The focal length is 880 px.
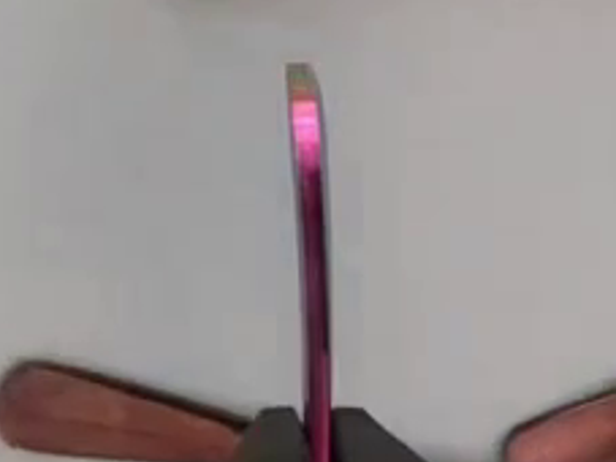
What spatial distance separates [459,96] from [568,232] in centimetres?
3.4

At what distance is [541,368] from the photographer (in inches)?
7.17

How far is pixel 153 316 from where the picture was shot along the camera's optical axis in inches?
6.80

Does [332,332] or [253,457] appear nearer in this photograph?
[253,457]

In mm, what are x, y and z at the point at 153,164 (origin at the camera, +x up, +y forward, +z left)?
(12, 166, 30)

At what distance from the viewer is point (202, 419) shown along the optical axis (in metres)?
0.176

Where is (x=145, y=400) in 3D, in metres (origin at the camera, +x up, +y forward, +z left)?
(-0.035, 0.174, 0.033)

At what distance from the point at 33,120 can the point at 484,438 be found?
0.111 m

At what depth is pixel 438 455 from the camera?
185 mm

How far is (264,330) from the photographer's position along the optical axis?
0.575ft

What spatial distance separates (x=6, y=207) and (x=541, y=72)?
0.338ft

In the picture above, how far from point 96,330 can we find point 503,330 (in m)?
0.082

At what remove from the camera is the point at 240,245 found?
0.171 metres

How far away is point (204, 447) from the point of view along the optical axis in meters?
0.177

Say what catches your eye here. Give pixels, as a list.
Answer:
- iridescent purple utensil [305,243]

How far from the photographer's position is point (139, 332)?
0.173 m

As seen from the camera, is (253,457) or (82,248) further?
(82,248)
